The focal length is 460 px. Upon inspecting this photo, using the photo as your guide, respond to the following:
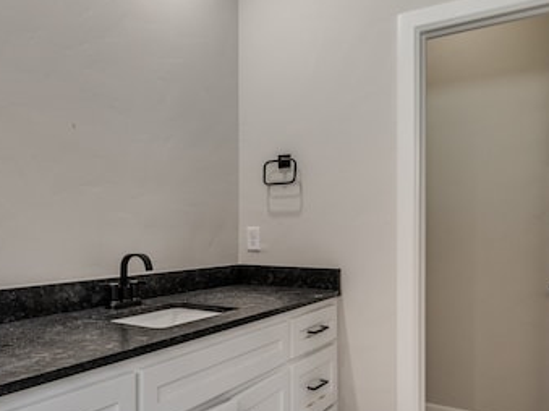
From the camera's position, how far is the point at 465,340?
8.79 feet

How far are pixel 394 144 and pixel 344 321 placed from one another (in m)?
0.83

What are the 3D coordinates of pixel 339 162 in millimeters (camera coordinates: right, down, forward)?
(304, -193, 2169)

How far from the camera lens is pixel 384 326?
201 cm

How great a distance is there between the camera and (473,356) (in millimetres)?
2645

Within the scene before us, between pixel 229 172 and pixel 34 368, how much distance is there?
1563 millimetres

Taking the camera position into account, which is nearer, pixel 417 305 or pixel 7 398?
pixel 7 398

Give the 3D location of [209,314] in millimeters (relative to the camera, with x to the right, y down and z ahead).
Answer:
(-234, 401, 1667)

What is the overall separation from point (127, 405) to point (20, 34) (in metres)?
1.20

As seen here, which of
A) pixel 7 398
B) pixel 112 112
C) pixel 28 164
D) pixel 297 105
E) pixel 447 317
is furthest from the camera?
pixel 447 317

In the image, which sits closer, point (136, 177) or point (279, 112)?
point (136, 177)

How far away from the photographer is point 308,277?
7.19 ft

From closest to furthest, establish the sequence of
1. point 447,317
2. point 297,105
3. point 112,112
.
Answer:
1. point 112,112
2. point 297,105
3. point 447,317

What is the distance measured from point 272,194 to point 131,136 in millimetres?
759

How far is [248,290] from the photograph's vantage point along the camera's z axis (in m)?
2.16

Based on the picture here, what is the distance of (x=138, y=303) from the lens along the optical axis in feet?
5.73

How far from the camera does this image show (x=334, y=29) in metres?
2.22

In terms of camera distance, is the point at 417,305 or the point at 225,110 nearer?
the point at 417,305

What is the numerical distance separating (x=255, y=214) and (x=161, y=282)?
0.65 metres

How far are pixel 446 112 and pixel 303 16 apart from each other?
3.53 feet

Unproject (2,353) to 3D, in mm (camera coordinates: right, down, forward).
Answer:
(-627, 345, 1067)

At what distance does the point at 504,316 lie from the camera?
2.57 m

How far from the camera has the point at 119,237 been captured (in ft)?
5.97
